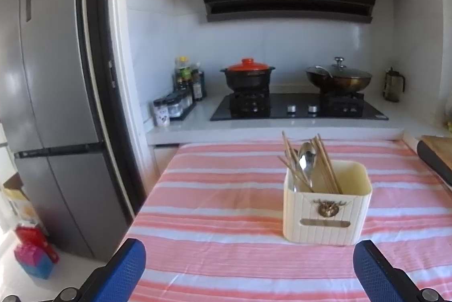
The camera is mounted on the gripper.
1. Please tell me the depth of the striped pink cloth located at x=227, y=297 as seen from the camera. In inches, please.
Looks like 14.8 in.
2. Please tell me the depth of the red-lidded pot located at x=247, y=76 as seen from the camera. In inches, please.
Looks like 40.2 in.
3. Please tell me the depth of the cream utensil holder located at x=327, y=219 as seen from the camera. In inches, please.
Looks like 16.9 in.
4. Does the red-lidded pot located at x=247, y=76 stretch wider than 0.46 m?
No
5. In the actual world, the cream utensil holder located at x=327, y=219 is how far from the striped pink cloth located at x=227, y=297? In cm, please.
It comes to 22.4 cm.
